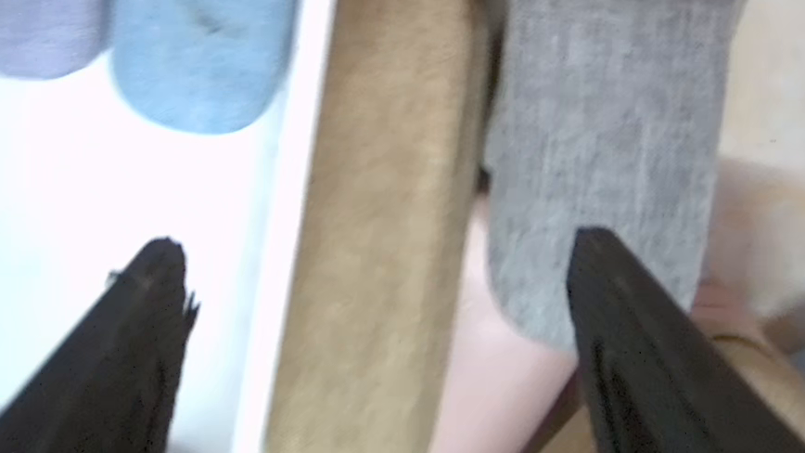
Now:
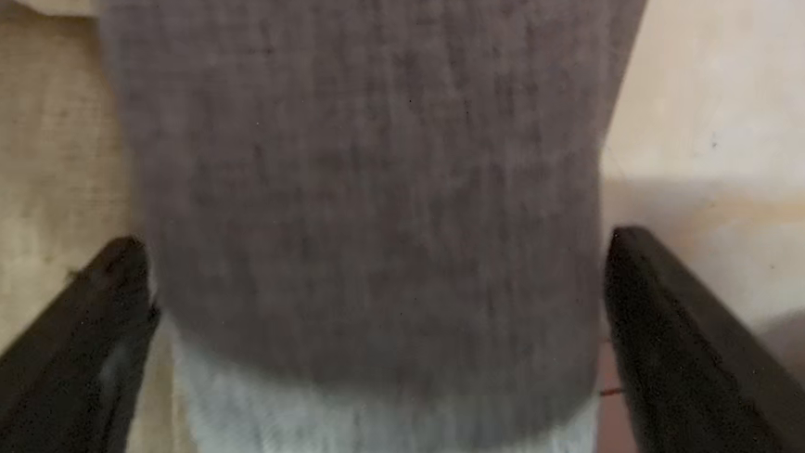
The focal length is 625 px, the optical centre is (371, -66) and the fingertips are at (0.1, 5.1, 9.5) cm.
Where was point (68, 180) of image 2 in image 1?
[436, 31]
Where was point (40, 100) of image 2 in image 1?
out of view
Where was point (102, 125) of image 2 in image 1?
[458, 5]
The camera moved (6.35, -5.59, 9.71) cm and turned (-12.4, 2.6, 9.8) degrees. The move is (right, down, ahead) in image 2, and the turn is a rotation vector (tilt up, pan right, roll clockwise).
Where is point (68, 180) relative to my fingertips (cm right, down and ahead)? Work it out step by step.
Match in image 1: (436, 31)
Lens distortion: small
With the camera's turn undone = (436, 31) rotated by (12.4, -2.6, -9.8) degrees = (411, -114)
Disparity in x = 411 - 68 = 343 px
Pixels from centre = 411 - 371 = 40 px
Depth = (focal length × move right - pixels from centre × move ahead) / disparity = (625 × 6.35 - 40 × 9.71) / 343 = (3968.75 - 388.4) / 343 = 3580.35 / 343 = 10.4 cm
Right of the camera ≈ -5.1 cm
Down from the camera ≈ 3.8 cm
Offset = (right, down, depth) - fingertips = (-5.1, 3.8, 10.4) - (0.1, 5.1, 9.5) = (-5.2, -1.3, 0.9) cm
Between the fingers? no
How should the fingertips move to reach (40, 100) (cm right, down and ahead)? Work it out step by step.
Match in image 1: out of view, so can't triangulate
Depth by eye ≈ 10.6 cm
Right of the camera ≈ -5.6 cm
Down from the camera ≈ 2.6 cm
Offset = (right, down, depth) - fingertips = (-5.6, 2.6, 10.6) - (0.1, 5.1, 9.5) = (-5.7, -2.5, 1.1) cm
Between the fingers? no
